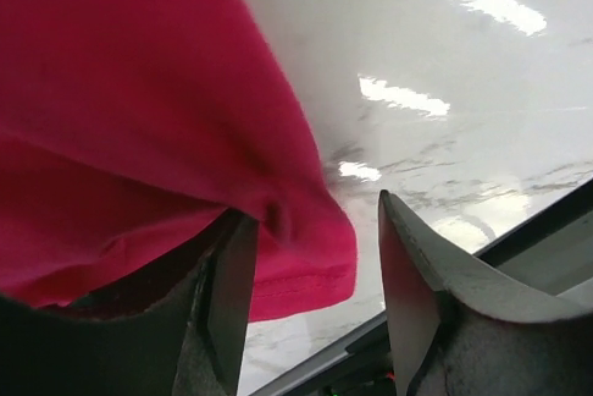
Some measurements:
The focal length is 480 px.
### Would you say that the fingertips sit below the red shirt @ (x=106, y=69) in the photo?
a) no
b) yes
b) yes

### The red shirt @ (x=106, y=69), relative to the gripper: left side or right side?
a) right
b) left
b) left

